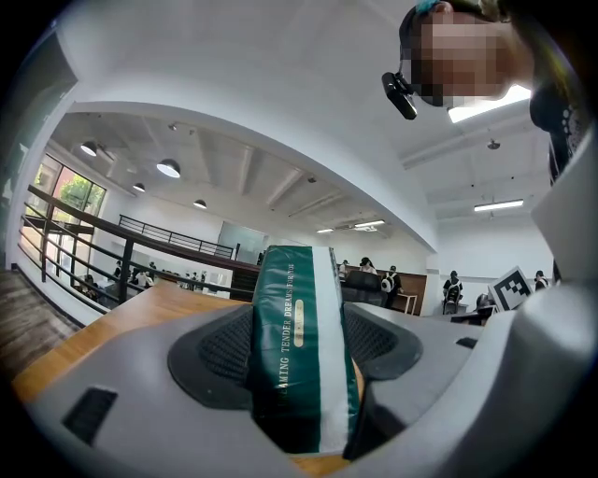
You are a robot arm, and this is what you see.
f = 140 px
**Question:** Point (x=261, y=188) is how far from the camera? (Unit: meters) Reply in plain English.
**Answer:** The distance between the lens and point (x=261, y=188) is 5.582 meters.

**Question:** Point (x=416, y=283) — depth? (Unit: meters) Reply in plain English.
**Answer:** Seen from the camera, point (x=416, y=283) lies at a depth of 3.648 meters.

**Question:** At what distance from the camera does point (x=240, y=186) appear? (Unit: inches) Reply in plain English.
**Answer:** The depth of point (x=240, y=186) is 218.7 inches.

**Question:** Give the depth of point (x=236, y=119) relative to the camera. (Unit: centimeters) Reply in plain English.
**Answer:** Looking through the camera, point (x=236, y=119) is about 104.4 centimeters away.

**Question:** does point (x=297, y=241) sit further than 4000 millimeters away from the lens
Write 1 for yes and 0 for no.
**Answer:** 1

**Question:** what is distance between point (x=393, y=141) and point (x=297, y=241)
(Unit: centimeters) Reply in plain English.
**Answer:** A string stretched from point (x=393, y=141) to point (x=297, y=241) would measure 580.9 centimeters.

